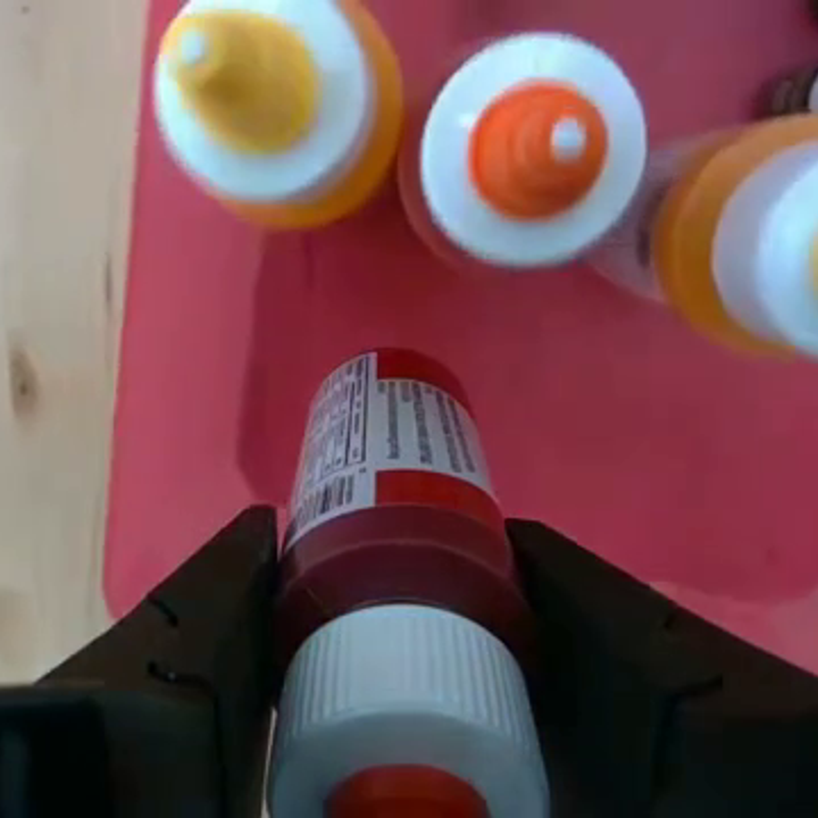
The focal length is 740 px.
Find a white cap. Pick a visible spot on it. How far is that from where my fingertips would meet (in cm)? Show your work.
Where the fingertips would meet: at (397, 545), depth: about 11.0 cm
White cap: at (405, 694), depth: about 6.4 cm
Ahead = object depth - fingertip depth = 6.4 - 11.0 = -4.6 cm
Right of the fingertips: about -0.3 cm
Down from the fingertips: about 0.5 cm
Straight-line distance = sqrt(ahead^2 + right^2 + down^2) = sqrt((-4.6)^2 + (-0.3)^2 + 0.5^2) = 4.6 cm
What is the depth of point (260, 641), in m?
0.082
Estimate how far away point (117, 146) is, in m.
0.216
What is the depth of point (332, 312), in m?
0.208
